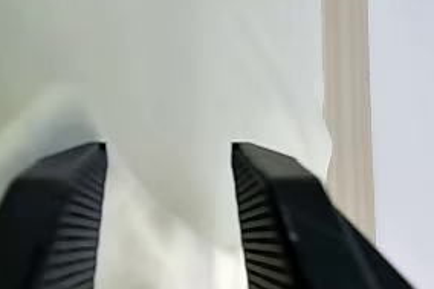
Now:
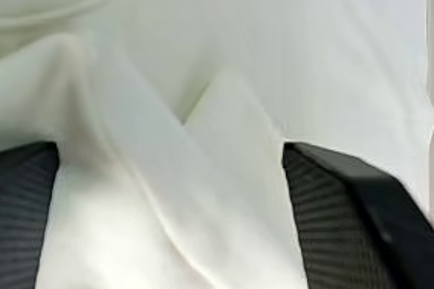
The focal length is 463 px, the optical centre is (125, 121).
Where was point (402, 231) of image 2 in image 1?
on the gripper
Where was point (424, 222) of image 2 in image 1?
on the gripper
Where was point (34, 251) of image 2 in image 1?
on the gripper
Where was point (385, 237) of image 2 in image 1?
on the gripper
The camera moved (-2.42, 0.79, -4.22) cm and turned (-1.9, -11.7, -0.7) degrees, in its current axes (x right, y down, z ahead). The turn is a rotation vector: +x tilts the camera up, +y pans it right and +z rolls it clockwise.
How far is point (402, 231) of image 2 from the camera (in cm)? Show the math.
Match in image 1: it moves with the camera, so can't triangulate
Depth ≈ 6.3 cm
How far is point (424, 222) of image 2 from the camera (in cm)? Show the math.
Match in image 1: it moves with the camera, so can't triangulate
Depth ≈ 6.5 cm
